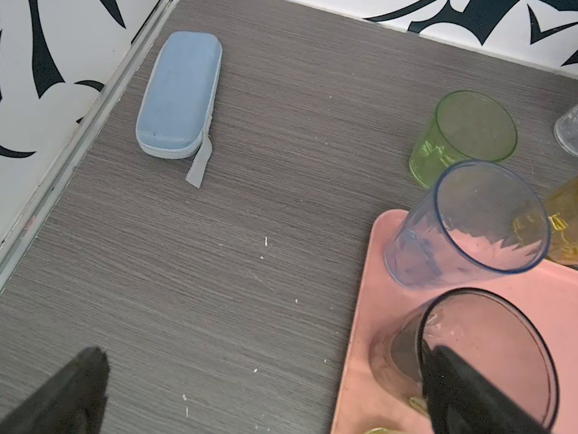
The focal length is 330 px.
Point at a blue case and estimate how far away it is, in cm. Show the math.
Pixel: (173, 122)
Edges: (142, 103), (211, 111)
Apparent span = √((211 - 142)² + (111 - 103)²) = 69 px
Real span ≈ 8.4 cm
Depth = focal length · real span / apparent span = 330 · 8.4 / 69 = 40.2 cm
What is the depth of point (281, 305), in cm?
34.6
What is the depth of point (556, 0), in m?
0.464
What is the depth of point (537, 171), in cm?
42.8
